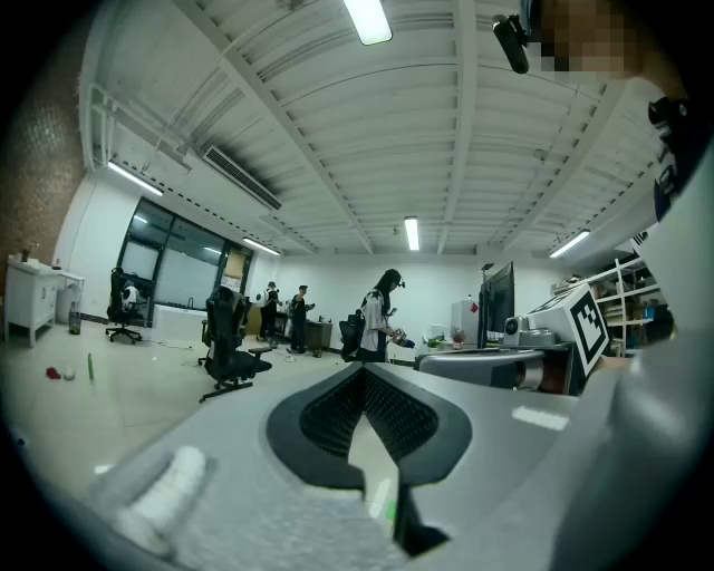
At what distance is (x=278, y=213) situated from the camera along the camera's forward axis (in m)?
3.044

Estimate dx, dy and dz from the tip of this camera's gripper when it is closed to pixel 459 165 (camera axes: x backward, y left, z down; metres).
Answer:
(-1.349, -1.059, -1.289)

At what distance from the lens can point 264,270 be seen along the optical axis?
4456 millimetres

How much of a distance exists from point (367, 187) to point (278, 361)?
3.206m

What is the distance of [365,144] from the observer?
61.51 inches

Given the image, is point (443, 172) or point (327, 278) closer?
point (443, 172)

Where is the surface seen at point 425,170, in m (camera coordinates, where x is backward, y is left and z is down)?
(-1.789, -0.809, -1.357)

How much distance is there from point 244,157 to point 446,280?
4.326m

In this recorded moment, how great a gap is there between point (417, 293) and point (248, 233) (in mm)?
4535

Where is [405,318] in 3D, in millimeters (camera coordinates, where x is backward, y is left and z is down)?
(-3683, -1030, 861)

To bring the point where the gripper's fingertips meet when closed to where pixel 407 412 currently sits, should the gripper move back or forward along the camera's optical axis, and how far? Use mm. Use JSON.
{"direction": "back", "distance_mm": 46}

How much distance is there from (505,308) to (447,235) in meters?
2.341

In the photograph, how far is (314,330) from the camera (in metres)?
3.814

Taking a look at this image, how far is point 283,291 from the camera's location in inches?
177.88

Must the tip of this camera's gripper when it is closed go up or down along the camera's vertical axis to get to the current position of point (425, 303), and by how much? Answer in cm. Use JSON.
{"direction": "down", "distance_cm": 48.0}

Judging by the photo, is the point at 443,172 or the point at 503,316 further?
the point at 443,172

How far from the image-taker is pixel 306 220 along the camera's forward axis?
3.246 metres

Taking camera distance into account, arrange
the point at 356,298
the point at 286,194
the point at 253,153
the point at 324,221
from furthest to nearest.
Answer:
the point at 356,298 → the point at 324,221 → the point at 286,194 → the point at 253,153

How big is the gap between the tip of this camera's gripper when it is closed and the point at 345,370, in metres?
0.022

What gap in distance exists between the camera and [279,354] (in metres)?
3.069

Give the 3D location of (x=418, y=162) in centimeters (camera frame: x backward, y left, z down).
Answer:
(-170.0, -69.7, -139.4)

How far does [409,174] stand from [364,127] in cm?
82.9

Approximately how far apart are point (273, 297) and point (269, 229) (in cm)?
160.5

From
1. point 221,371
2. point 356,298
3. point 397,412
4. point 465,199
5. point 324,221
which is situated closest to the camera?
point 397,412

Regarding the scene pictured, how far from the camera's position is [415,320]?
3.621m

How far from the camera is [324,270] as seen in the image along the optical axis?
14.407 ft

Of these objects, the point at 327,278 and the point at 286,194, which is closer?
the point at 286,194
